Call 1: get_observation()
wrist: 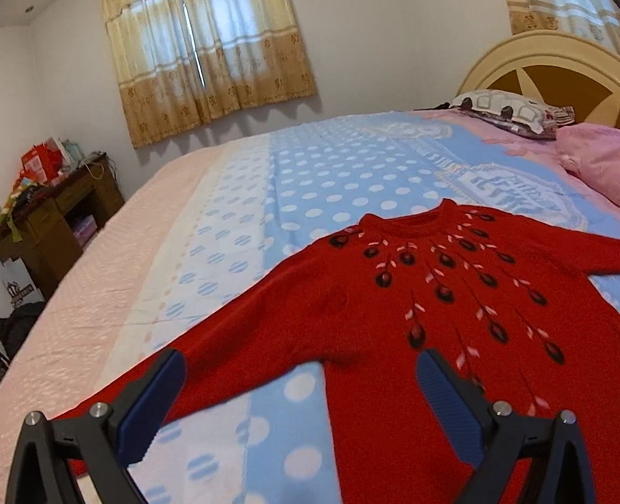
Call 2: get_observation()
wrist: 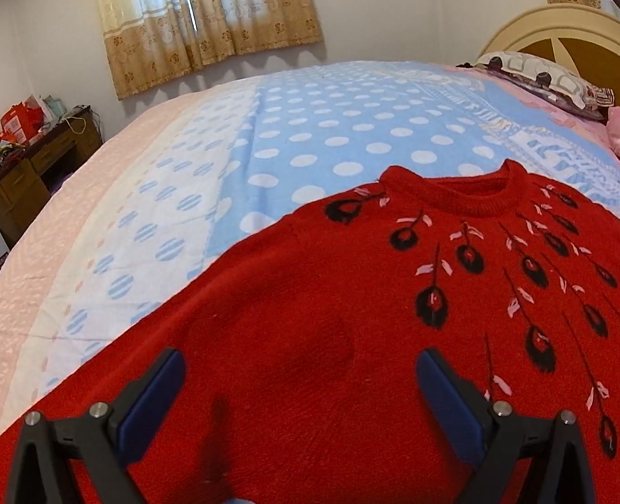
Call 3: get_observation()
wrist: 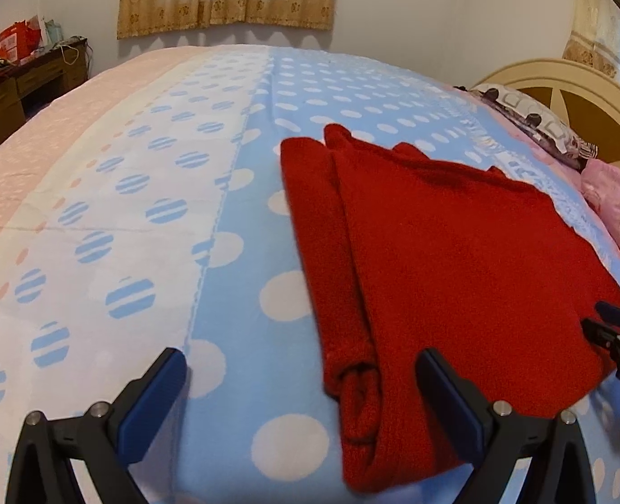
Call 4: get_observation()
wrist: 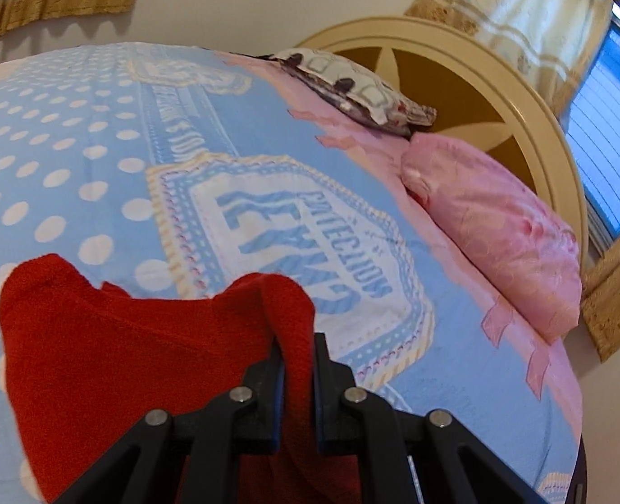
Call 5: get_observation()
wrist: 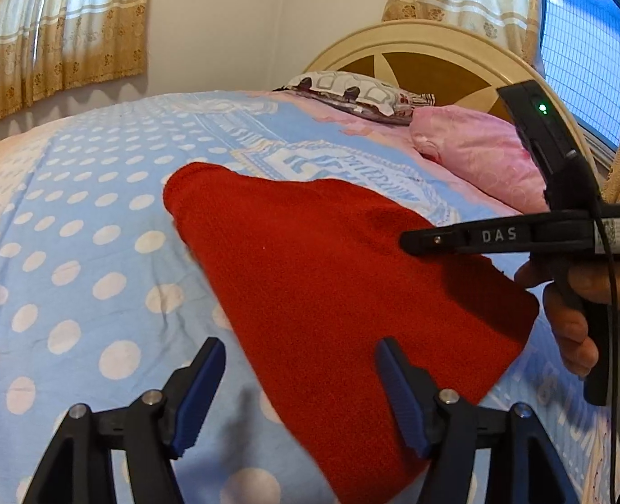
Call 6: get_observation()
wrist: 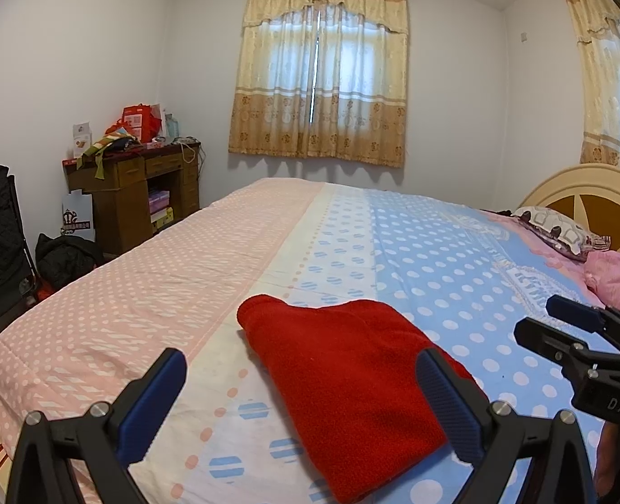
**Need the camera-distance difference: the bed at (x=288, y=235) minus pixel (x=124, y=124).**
Approximately -973 millimetres

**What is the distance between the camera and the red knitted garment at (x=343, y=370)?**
Approximately 218 millimetres

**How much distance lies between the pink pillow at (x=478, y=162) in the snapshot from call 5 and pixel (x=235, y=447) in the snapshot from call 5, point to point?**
Approximately 665 millimetres

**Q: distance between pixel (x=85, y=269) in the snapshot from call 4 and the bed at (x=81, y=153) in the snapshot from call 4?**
Approximately 169 millimetres

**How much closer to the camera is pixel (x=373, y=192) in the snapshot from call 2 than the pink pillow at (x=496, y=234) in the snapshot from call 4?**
210 millimetres

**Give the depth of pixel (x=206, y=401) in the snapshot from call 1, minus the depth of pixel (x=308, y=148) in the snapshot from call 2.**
-102 millimetres

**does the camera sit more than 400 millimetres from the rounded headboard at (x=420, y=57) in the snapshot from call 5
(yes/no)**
Yes

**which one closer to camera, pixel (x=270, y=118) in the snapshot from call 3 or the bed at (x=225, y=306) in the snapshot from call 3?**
The bed at (x=225, y=306) in the snapshot from call 3

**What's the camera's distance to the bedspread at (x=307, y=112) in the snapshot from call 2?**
Approximately 435 millimetres

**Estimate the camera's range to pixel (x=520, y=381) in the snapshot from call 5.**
Approximately 152 millimetres

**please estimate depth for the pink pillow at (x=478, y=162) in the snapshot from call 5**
Approximately 521 millimetres

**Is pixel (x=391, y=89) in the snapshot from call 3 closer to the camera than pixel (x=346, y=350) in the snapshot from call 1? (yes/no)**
No

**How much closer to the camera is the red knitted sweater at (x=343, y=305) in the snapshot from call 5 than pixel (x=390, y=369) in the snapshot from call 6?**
65 millimetres

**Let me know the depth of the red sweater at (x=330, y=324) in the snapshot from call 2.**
Approximately 147 millimetres

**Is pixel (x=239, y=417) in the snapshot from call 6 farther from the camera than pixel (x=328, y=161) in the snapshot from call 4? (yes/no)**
No

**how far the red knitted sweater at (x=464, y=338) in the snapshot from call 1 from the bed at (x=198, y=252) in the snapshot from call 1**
Approximately 423 millimetres

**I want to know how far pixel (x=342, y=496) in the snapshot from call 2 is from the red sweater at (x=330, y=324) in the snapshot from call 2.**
Approximately 90 millimetres

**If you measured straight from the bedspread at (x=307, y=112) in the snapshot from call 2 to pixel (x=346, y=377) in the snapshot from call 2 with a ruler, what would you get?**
Approximately 435 millimetres

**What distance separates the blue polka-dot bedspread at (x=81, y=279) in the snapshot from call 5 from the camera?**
Approximately 170 millimetres

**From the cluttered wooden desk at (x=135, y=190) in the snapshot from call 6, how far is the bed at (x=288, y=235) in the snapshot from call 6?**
Approximately 1365 millimetres

